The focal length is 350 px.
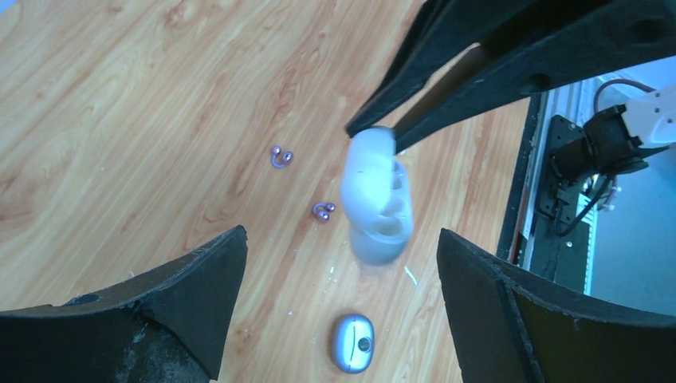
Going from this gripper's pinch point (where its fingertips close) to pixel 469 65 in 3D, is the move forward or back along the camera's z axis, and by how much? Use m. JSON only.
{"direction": "back", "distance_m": 0.018}

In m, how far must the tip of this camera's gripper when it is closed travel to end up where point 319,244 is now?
0.286

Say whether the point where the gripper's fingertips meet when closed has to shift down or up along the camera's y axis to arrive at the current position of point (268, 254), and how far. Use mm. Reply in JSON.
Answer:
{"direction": "down", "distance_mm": 54}

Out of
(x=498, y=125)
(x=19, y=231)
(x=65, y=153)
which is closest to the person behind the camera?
(x=19, y=231)

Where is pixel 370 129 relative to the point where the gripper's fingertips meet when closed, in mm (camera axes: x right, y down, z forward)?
(13, -47, 10)

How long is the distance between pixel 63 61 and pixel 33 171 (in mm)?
142

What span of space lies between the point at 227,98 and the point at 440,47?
0.388 meters

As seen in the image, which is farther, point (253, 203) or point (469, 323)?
point (253, 203)

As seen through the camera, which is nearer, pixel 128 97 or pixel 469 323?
pixel 469 323

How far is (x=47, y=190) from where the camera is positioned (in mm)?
367

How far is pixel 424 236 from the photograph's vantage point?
47.3 cm

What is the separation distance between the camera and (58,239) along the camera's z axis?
356 millimetres

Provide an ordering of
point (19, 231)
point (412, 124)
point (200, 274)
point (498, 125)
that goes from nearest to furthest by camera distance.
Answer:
1. point (200, 274)
2. point (412, 124)
3. point (19, 231)
4. point (498, 125)

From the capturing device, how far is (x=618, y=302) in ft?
1.726

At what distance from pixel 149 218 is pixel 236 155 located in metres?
0.123

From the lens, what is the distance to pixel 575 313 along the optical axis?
0.216 feet

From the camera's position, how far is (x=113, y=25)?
0.444 meters

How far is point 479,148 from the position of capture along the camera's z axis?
54.9cm

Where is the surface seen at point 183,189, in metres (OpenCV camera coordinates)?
(-0.190, -0.006, 0.406)

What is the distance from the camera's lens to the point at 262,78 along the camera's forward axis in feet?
1.576

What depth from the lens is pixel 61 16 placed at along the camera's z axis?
0.429 meters

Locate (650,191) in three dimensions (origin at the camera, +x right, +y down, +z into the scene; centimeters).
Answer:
(56.0, -0.7, 62.4)

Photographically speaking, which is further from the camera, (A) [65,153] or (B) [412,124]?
(A) [65,153]

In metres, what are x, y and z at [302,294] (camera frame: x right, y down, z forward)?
(-0.049, 0.117, 0.407)

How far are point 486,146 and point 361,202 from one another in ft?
1.593

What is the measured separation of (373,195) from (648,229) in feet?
2.287

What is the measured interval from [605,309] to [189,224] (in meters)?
0.399
